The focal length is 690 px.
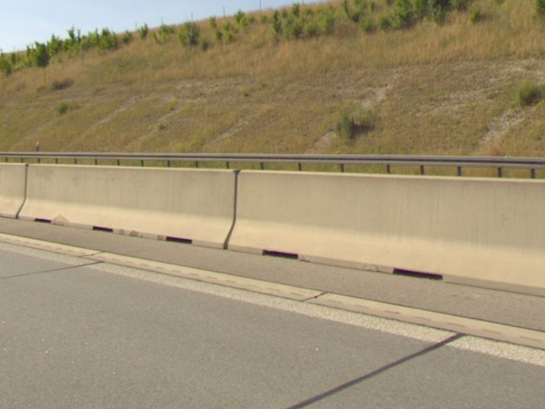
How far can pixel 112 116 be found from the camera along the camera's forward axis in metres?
53.0

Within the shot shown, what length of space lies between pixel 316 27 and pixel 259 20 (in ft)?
41.7

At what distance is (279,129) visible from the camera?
121 feet

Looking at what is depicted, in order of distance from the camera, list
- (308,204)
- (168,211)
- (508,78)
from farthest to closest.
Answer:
(508,78)
(168,211)
(308,204)

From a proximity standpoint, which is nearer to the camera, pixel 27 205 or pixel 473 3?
pixel 27 205

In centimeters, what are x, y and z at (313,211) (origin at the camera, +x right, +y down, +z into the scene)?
(49, 8, 821)

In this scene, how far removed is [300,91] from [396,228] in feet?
112

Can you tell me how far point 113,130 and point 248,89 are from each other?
10.6 metres

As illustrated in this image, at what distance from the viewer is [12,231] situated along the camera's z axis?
39.7ft

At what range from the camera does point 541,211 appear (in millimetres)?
6196

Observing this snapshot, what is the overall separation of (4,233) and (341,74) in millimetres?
30827

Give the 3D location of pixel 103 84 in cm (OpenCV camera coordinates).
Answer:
(-1514, -1062, 6310)

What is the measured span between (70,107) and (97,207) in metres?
49.9

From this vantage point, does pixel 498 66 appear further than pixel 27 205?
Yes

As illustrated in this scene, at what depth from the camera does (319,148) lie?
1291 inches

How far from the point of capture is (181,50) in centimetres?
6184

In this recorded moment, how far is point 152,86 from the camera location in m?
55.7

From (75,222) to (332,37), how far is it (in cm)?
3734

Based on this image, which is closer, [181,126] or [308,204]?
[308,204]

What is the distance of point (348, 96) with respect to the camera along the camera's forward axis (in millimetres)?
37002

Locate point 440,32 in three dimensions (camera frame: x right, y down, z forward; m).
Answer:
(9.89, -9.82, 39.38)

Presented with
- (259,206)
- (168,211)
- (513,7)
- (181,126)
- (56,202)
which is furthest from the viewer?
(181,126)

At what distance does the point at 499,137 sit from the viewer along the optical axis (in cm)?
2667
